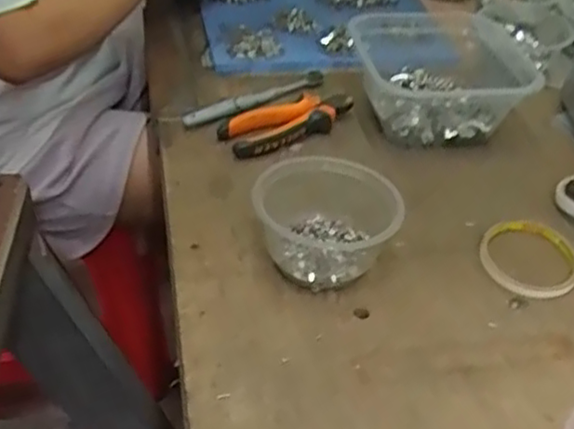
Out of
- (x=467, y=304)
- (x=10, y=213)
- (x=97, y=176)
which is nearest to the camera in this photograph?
(x=467, y=304)

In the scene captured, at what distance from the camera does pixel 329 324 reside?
0.511 metres

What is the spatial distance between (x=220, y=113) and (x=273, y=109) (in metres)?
0.055

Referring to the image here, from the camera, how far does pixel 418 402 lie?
0.467 m

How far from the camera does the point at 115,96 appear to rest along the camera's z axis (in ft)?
3.155

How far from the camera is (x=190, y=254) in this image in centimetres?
55.6

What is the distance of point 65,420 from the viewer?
0.991 meters

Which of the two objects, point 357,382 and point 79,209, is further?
point 79,209

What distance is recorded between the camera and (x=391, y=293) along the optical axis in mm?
538

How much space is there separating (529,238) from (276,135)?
255mm

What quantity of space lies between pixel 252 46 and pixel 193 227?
0.315 metres

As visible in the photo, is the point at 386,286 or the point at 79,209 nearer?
the point at 386,286

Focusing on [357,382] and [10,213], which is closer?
[357,382]

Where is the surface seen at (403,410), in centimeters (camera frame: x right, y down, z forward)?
(7.9, 13.4, 46.0)

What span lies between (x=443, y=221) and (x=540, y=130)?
0.216 metres

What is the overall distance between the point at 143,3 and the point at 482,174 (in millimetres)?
486

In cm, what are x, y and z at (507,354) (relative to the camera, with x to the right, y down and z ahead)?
(16.4, 10.4, 50.2)

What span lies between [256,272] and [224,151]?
0.163 m

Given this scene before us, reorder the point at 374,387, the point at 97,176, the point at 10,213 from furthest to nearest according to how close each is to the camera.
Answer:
the point at 97,176 > the point at 10,213 > the point at 374,387

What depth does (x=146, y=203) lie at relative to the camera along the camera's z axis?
3.284 feet

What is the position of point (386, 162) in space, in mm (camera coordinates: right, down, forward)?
(100, -53, 686)

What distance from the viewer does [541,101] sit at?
0.770 m

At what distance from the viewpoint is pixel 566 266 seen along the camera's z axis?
569 millimetres
